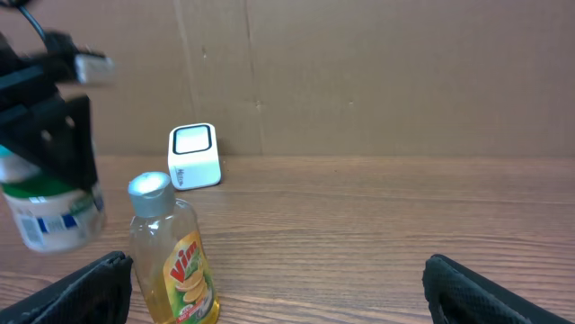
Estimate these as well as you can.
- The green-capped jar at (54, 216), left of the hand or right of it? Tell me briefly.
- Left, as far as I can tell.
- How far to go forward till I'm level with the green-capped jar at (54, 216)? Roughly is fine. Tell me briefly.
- I'd say 12 centimeters.
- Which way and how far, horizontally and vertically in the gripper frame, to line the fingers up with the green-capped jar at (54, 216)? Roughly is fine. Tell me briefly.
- The gripper should go 19 centimeters left and 7 centimeters down.
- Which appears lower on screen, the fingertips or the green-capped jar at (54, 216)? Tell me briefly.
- The fingertips are lower in the frame.
